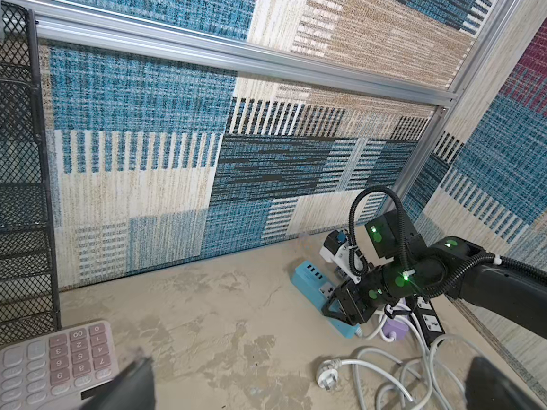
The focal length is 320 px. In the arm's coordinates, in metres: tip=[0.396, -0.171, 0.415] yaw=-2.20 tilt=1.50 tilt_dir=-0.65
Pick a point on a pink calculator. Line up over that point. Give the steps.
Pink calculator: at (54, 376)
Spot straight below the gripper: below the image
Gap right in the image: about -0.202 m
Gap up in the image: about 0.164 m
Image right, in the arm's axes = (cos(yaw), sin(yaw)) = (cos(-2.20), sin(-2.20)) = (-0.589, -0.808)
Image up, in the arm's axes = (-sin(yaw), cos(yaw)) = (0.808, -0.589)
Move = gap right * image right + gap up * image up = -0.202 * (-0.589, -0.808) + 0.164 * (0.808, -0.589) = (0.251, 0.067) m
Goal = tip + move = (0.396, -0.171) + (0.251, 0.067) = (0.647, -0.104) m
Length of the move = sqrt(0.251^2 + 0.067^2) = 0.260 m
Already lined up (within 0.02 m)? 0.260 >= 0.02, so no
